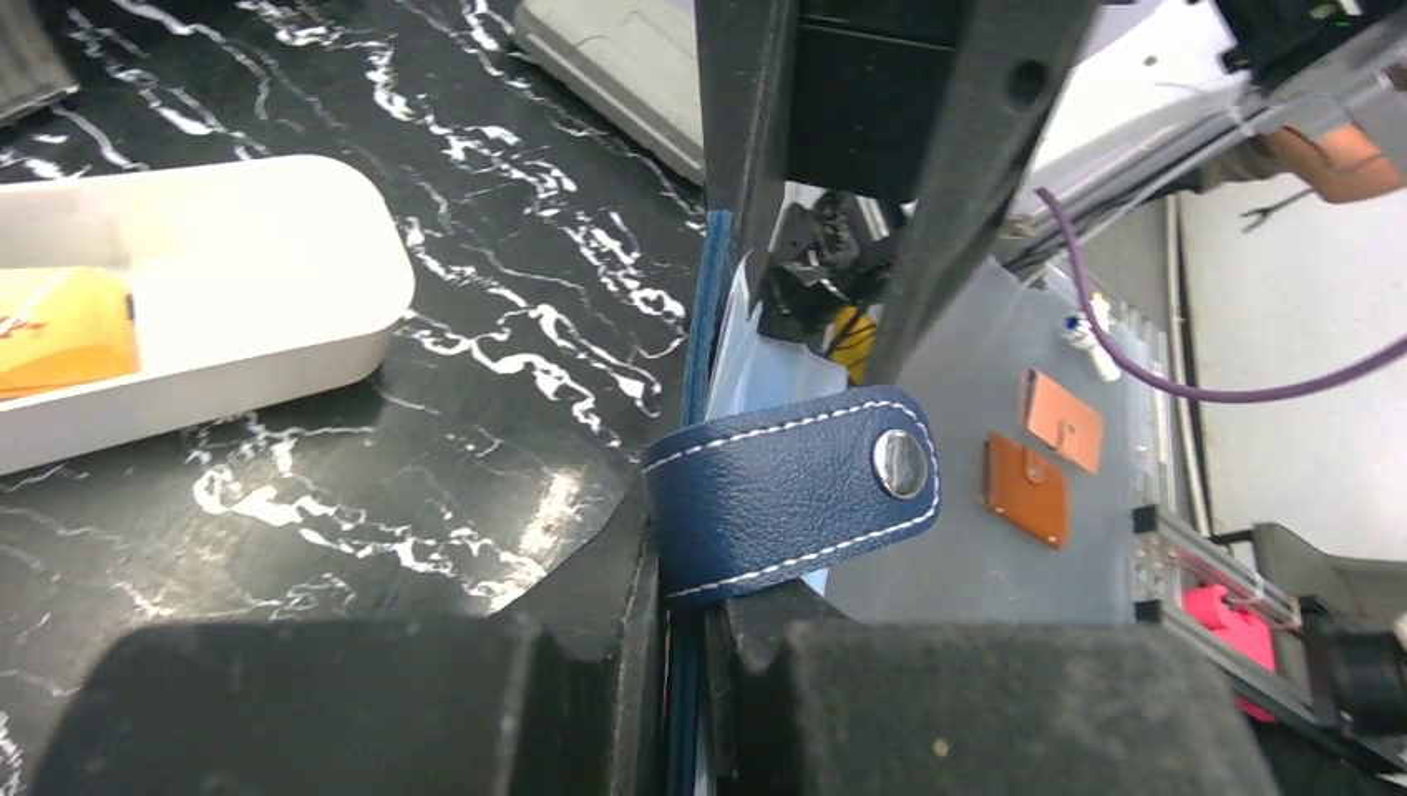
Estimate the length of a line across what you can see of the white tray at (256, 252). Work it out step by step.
Physical span ≈ 12.1 cm
Edge pixels: (186, 169), (211, 418)
Span in pixels = √((211 - 186)² + (418 - 169)²) = 250 px
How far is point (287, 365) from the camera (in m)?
0.352
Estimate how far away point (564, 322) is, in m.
0.504
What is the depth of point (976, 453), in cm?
67.4
